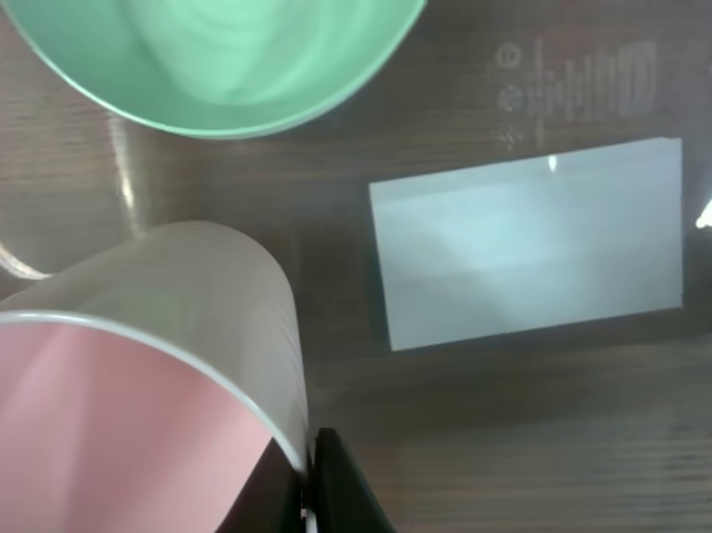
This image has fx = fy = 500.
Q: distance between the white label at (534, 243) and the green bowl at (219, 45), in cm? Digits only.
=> 14.4
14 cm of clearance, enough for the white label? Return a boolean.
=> true
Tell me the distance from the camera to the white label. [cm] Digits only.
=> 20.3
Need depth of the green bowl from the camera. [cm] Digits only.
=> 17.3
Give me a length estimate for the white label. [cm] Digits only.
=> 12.4
